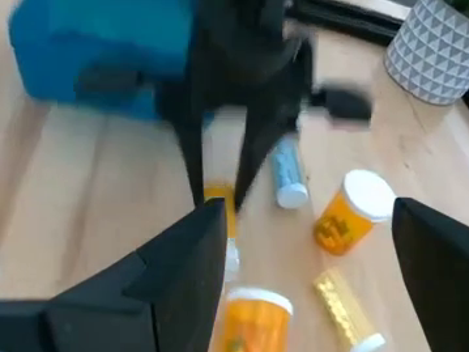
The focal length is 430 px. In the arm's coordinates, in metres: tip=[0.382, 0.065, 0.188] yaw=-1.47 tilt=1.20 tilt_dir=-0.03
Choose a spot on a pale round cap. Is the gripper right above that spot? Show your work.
Pale round cap: pixel (369, 193)
Spot straight below the gripper: below the image
Error right in the image ≈ 0.115 m
Error up in the image ≈ 0.144 m
Image right, in the arm's axes = (cos(yaw), sin(yaw)) = (cos(-1.47), sin(-1.47)) = (0.101, -0.995)
Image up, in the arm's axes = (-sin(yaw), cos(yaw)) = (0.995, 0.101)
Move = error right × image right + error up × image up = 0.115 × (0.101, -0.995) + 0.144 × (0.995, 0.101) = (0.155, -0.100) m
Goal = tip + move = (0.382, 0.065) + (0.155, -0.100) = (0.537, -0.035) m
Distance to move = √(0.155² + (-0.100)²) = 0.184 m
Lined up (within 0.02 m)? 0.184 ≥ 0.02, so no
